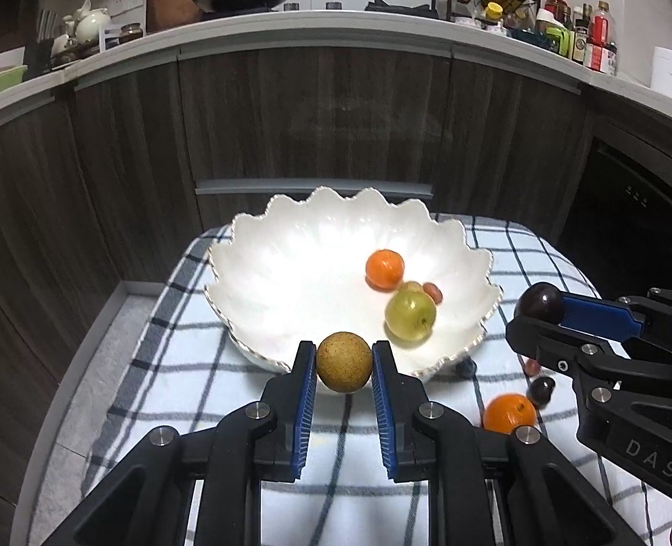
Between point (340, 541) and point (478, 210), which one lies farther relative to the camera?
point (478, 210)

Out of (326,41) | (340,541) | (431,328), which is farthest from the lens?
(326,41)

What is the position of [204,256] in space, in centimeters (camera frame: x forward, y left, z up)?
(39.4, 17.2, 2.1)

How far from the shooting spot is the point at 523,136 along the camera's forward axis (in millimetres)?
609

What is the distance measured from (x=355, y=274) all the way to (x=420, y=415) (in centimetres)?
29.9

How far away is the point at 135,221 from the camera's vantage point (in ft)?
2.575

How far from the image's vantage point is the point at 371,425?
0.236 metres

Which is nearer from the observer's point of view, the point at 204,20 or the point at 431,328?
the point at 431,328

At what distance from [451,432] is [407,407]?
1.6 cm

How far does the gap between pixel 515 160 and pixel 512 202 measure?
11.8 centimetres

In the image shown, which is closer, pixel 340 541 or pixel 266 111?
pixel 340 541

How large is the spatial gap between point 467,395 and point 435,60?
0.616m

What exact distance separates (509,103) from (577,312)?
0.649 metres

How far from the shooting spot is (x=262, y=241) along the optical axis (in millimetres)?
360

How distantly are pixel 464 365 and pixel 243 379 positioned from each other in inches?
7.81

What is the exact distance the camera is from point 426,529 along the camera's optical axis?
0.163 metres

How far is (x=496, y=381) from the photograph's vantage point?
263mm

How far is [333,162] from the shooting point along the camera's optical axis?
689mm

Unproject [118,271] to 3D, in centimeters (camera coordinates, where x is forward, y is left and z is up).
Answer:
(91.0, 74.0, 0.2)

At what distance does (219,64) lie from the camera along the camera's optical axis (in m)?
0.537

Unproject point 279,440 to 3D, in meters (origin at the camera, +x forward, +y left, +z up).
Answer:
(0.069, 0.014, -0.041)

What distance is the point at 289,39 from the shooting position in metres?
0.509

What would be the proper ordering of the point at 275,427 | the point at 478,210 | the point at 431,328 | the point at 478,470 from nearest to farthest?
the point at 478,470
the point at 275,427
the point at 431,328
the point at 478,210
